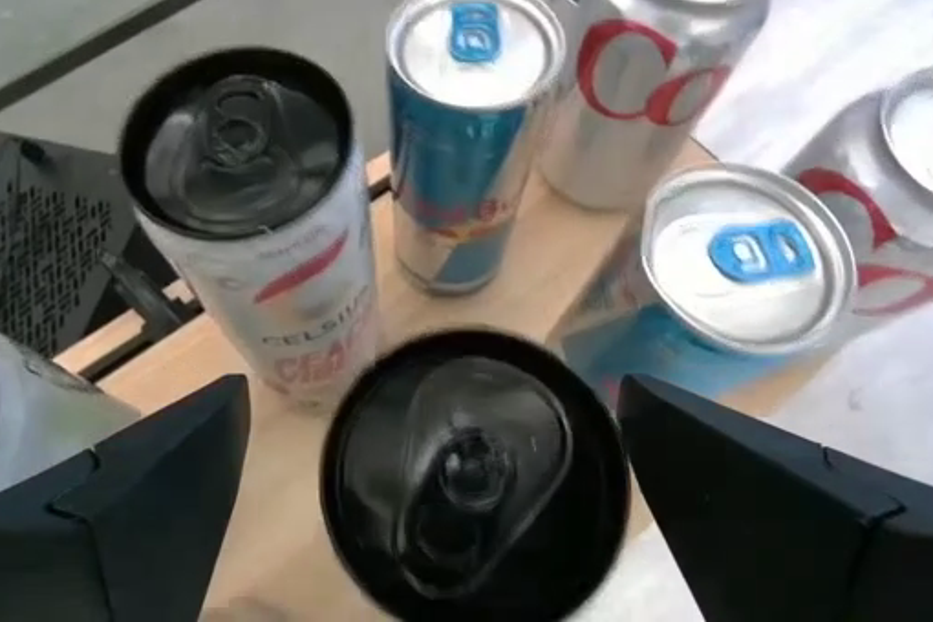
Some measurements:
If I drag the black-topped aluminium can seen at (238,149) straight away from the silver Coke can seen at (877,163), which way does it move in the image, left or right?
=> Left.
Between the black-topped aluminium can seen at (238,149) and the silver Coke can seen at (877,163), which would min() with key set to pixel x return, the black-topped aluminium can seen at (238,149) or the silver Coke can seen at (877,163)?
=> The black-topped aluminium can.
